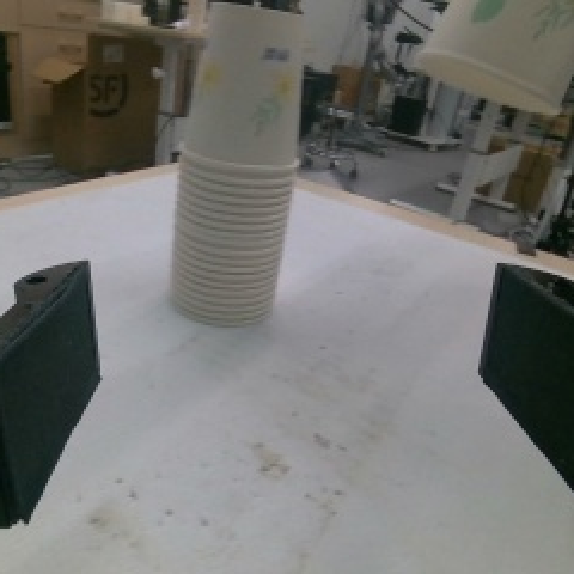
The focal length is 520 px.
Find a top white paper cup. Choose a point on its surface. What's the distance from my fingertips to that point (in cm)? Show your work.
Where the fingertips would meet: pixel (288, 321), depth ~ 11.4 cm
Top white paper cup: pixel (245, 96), depth ~ 27.3 cm
Forward = object depth - fingertip depth = 27.3 - 11.4 = 15.9 cm
Right of the fingertips ~ -0.9 cm
Down from the fingertips ~ -10.8 cm
Distance = sqrt(forward**2 + right**2 + down**2) = sqrt(15.9**2 + (-0.9)**2 + (-10.8)**2) = 19.2 cm
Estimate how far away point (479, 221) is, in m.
2.83
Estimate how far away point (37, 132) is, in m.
2.73
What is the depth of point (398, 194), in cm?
306.7
